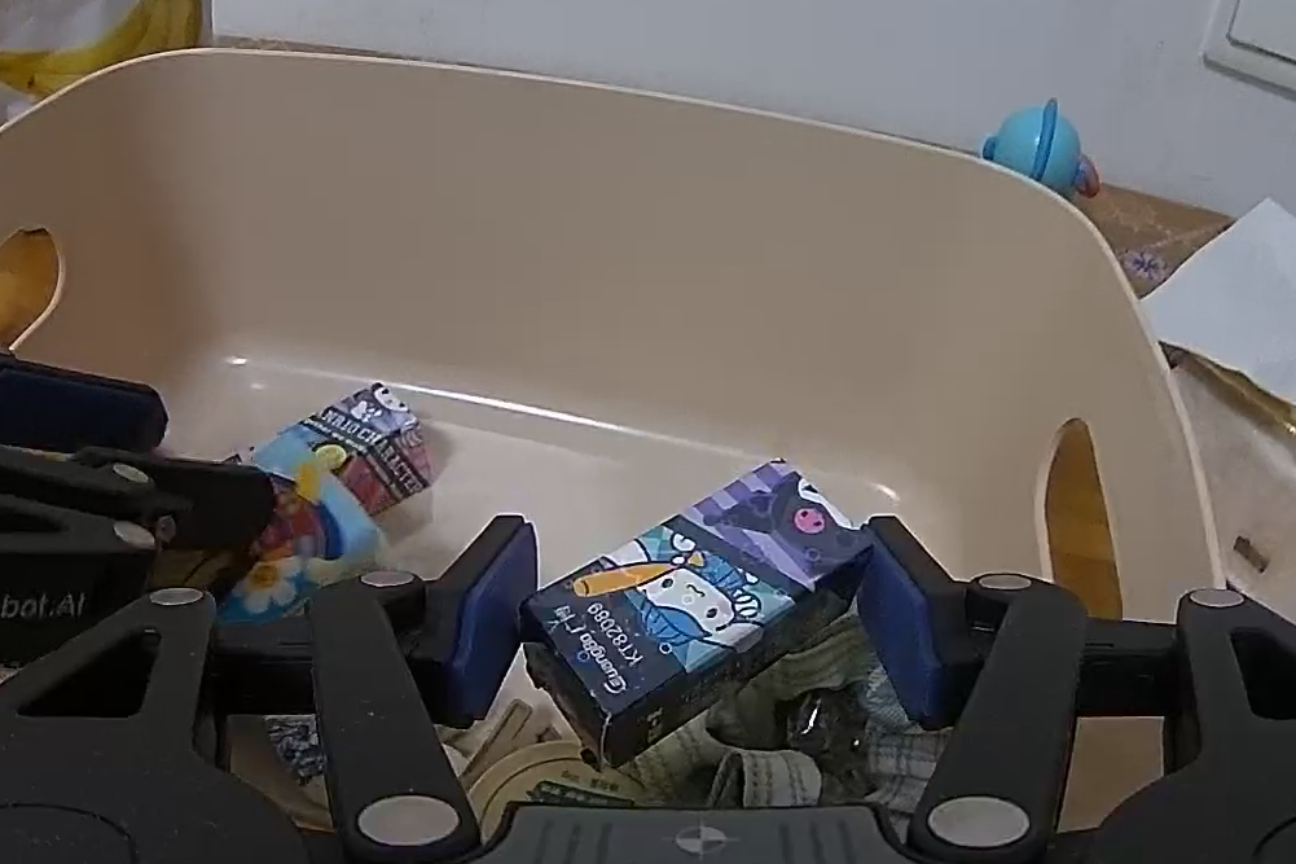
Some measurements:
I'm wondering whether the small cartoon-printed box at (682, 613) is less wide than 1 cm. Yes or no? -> no
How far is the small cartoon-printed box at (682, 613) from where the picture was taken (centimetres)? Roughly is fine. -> Roughly 12 cm.
